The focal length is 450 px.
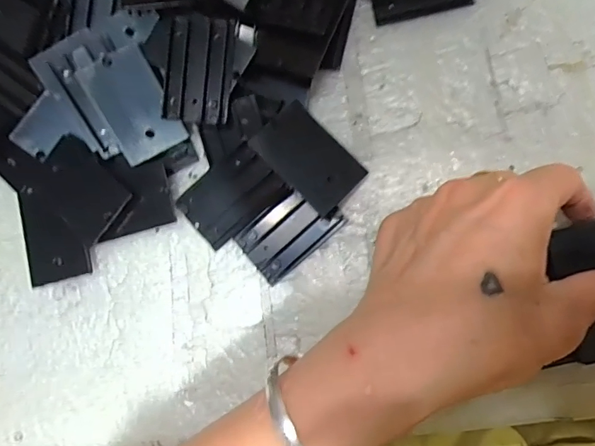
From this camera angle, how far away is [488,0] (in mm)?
237

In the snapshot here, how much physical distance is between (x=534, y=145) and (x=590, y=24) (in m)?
0.073

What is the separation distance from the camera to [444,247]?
0.527ft

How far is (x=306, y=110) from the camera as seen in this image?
0.796 ft

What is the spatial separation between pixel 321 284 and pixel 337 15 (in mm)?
143

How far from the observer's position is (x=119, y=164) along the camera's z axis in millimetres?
257

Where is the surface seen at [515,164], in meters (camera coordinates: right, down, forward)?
(0.114, -0.030, 0.225)

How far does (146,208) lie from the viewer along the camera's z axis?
0.256 metres

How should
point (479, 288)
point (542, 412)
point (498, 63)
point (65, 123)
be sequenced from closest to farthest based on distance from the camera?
point (479, 288) < point (542, 412) < point (498, 63) < point (65, 123)

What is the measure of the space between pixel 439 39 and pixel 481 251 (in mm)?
142

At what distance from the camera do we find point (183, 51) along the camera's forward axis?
0.772 feet

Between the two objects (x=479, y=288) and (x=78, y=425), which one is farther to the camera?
(x=78, y=425)

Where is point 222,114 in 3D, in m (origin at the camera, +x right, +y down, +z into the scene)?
(-0.039, -0.057, 0.236)

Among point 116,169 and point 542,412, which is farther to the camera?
point 116,169

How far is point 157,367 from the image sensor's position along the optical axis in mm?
249

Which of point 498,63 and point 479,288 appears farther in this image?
point 498,63

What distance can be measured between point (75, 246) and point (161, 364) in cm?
8.3

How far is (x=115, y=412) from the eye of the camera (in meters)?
0.250

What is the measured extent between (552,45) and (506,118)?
47 millimetres

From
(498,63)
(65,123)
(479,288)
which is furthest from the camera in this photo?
(65,123)

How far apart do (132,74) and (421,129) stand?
6.22 inches

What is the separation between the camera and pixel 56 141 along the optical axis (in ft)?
0.854

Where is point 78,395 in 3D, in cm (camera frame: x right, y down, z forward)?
(-11.9, 9.4, 25.3)
